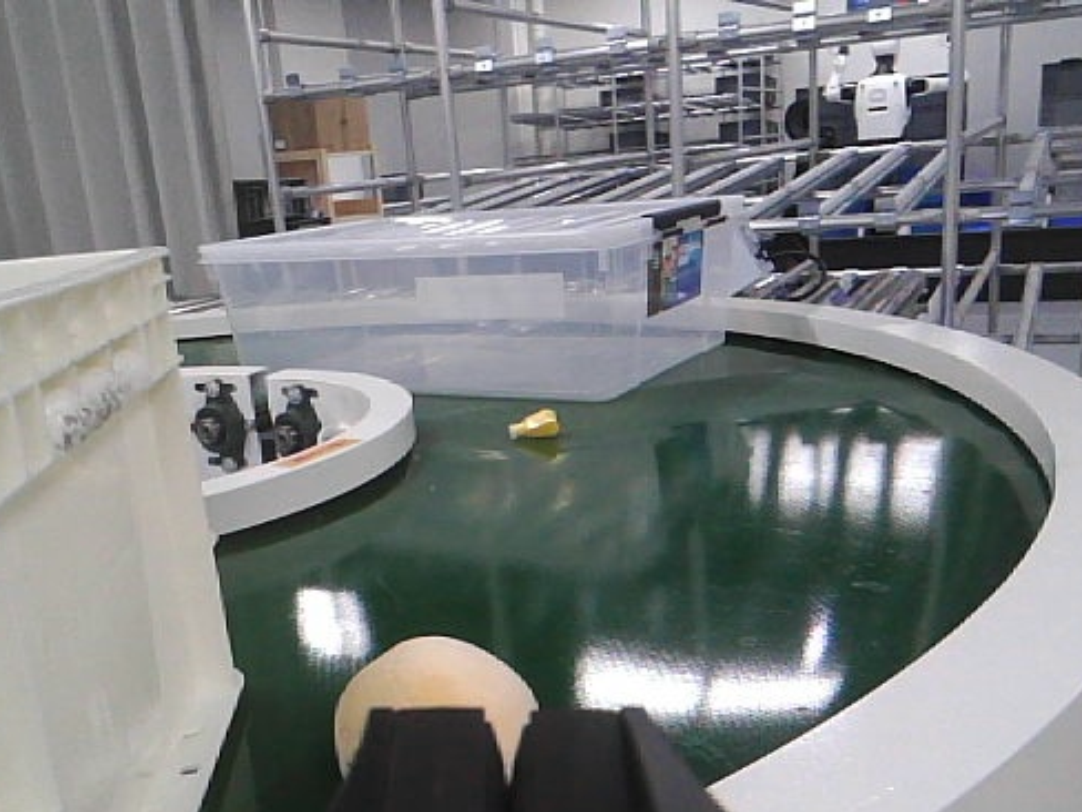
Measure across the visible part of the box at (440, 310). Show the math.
Physical size ~ 66.0 cm
Opposite edges: (231, 323), (731, 293)
Apparent size = sqrt((731 - 231)**2 + (323 - 293)**2) = 501 px
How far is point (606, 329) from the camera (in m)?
1.21
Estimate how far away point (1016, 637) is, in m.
0.42
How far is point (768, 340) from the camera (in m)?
1.38
